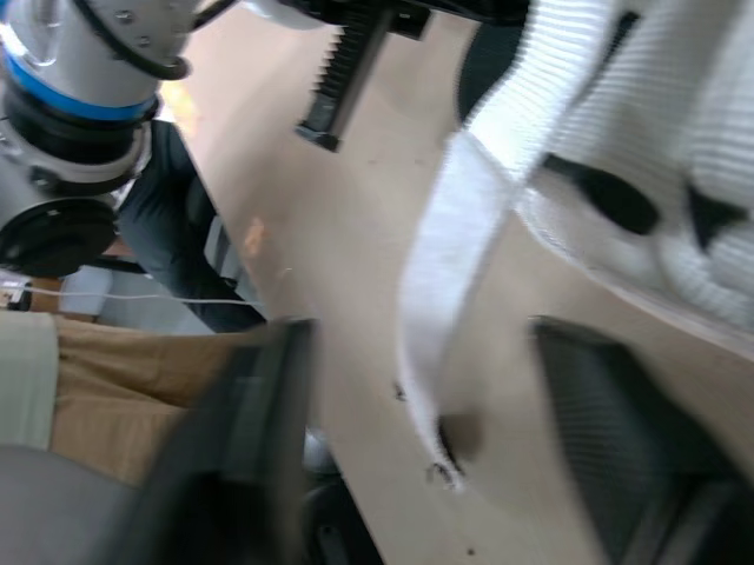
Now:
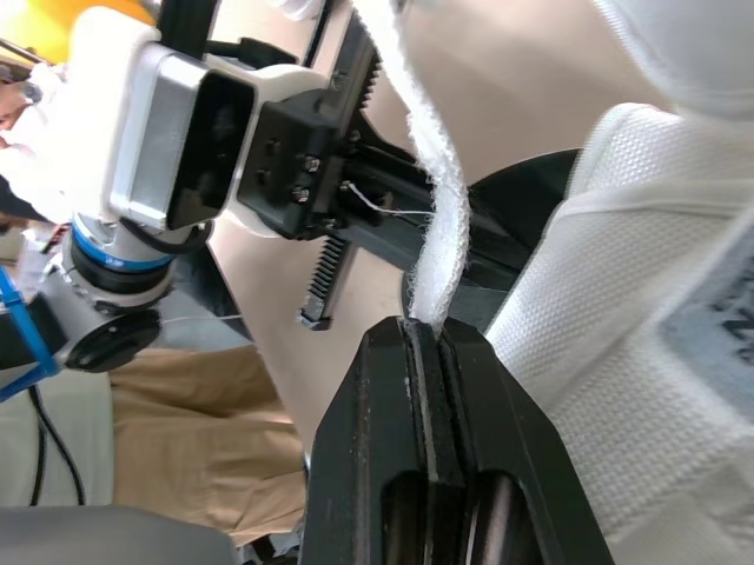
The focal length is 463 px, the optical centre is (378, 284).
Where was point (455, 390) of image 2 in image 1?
on the gripper
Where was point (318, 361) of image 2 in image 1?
[309, 268]
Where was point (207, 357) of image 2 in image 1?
[174, 340]
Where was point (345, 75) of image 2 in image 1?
out of view
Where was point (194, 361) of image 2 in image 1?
[159, 344]
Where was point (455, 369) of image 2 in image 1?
on the gripper
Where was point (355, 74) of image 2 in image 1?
out of view
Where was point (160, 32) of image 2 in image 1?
out of view
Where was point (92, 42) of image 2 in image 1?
out of view
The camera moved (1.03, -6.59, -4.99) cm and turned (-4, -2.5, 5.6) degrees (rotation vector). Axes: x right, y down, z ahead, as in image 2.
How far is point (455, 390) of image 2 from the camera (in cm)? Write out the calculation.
Same point in image 1: it moves with the camera, so can't triangulate
Estimated depth ≈ 6.7 cm
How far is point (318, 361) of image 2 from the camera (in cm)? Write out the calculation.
Same point in image 1: (309, 268)
Lens distortion: small
With the camera's turn undone = (309, 268) rotated by (4, 2.5, -5.6) degrees = (326, 242)
Parallax in y = 242 - 361 = -119 px
Pixels from centre = 242 - 284 = -42 px
Depth = (focal length × move down - pixels from centre × move ahead) / parallax = (463 × (-6.59) - (-42) × (-4.99)) / (-119) = (-3051.17 - 209.58) / (-119) = -3260.75 / (-119) = 27.4 cm
